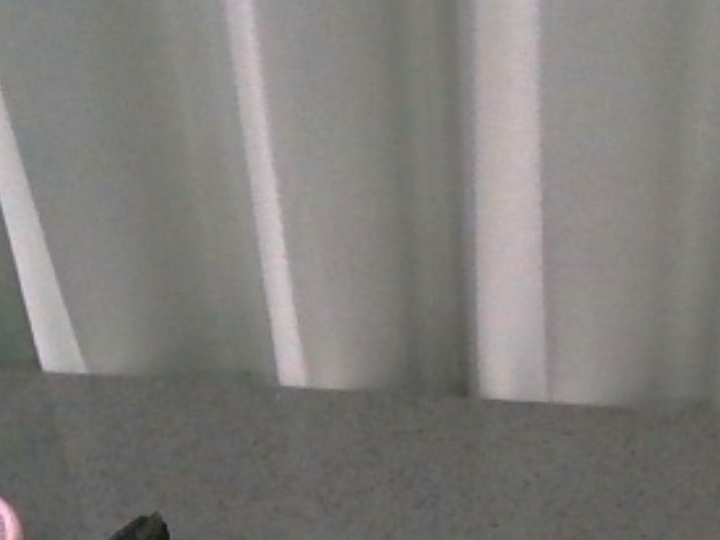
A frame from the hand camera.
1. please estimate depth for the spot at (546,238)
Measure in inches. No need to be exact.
Around 23 in
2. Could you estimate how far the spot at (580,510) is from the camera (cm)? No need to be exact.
Around 55 cm
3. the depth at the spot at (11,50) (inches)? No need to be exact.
Around 24 in
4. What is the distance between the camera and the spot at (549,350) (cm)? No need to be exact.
Around 62 cm
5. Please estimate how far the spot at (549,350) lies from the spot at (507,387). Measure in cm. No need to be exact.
Around 5 cm
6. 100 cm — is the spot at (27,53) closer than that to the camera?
Yes
